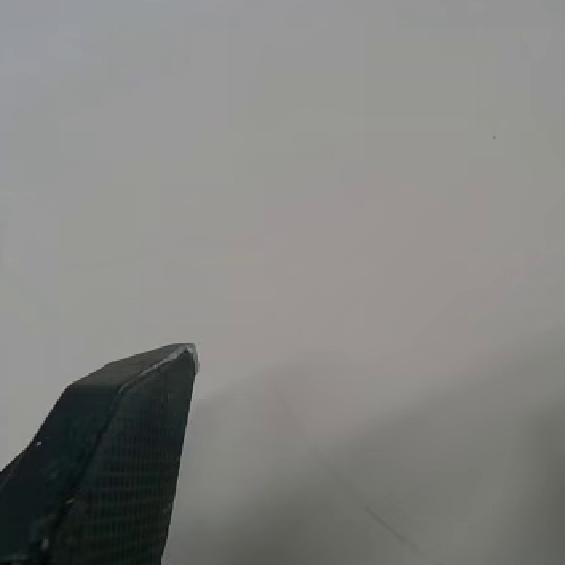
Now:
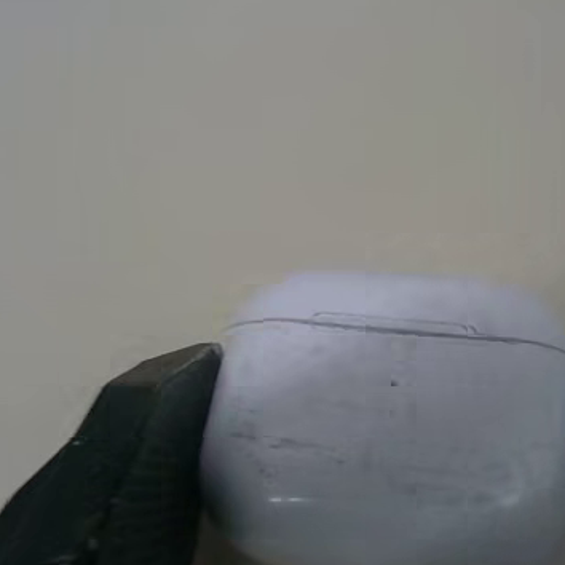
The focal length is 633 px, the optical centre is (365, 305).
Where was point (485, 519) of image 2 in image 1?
out of view
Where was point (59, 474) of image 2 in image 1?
on the gripper
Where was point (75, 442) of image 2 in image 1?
on the gripper
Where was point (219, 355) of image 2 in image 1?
on the gripper
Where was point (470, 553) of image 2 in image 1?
out of view
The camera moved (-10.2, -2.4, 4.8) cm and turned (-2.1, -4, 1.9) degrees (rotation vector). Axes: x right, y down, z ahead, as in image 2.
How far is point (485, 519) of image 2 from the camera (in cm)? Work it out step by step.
Match in image 1: out of view, so can't triangulate
Depth by eye: about 7.2 cm
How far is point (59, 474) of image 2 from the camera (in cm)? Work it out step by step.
Match in image 1: it moves with the camera, so can't triangulate
Depth by eye: about 6.4 cm
